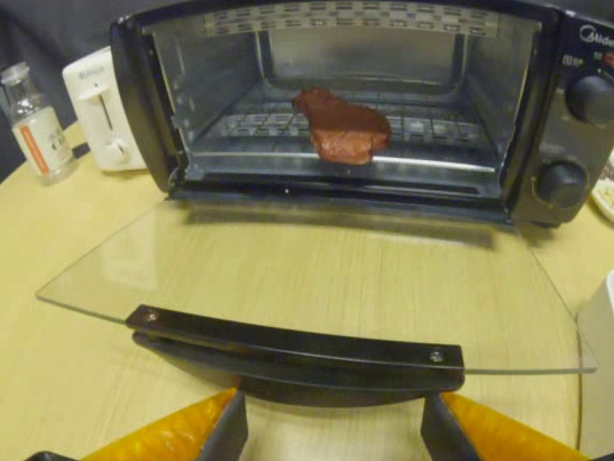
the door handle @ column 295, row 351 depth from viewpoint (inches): 5.2
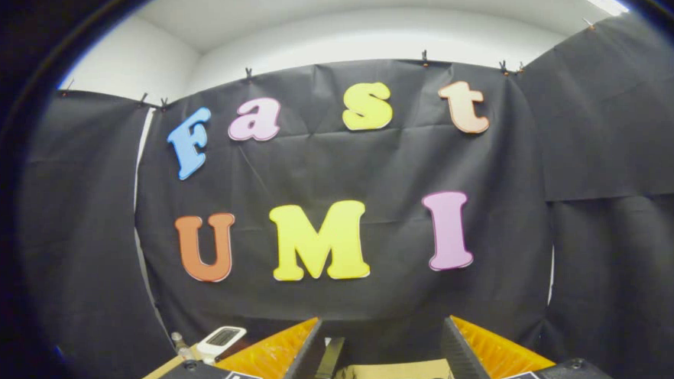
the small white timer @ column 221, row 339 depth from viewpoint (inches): 24.7
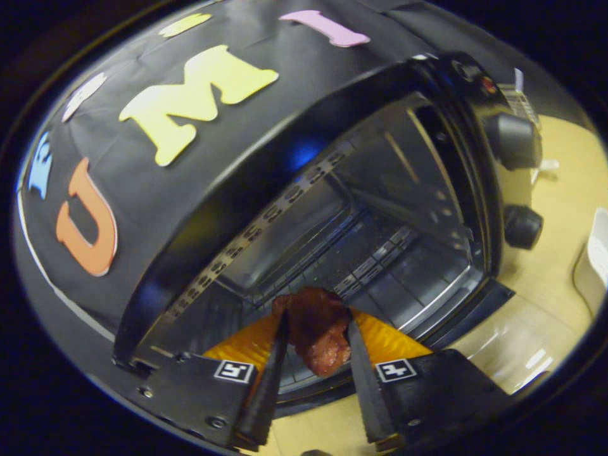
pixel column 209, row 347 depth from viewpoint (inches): 6.1
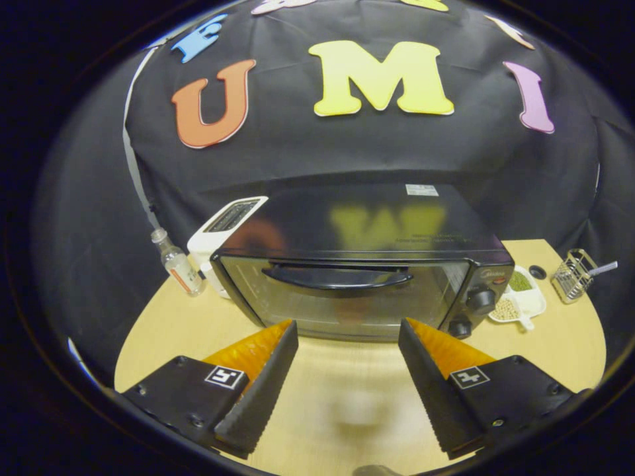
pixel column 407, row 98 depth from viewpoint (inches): 14.7
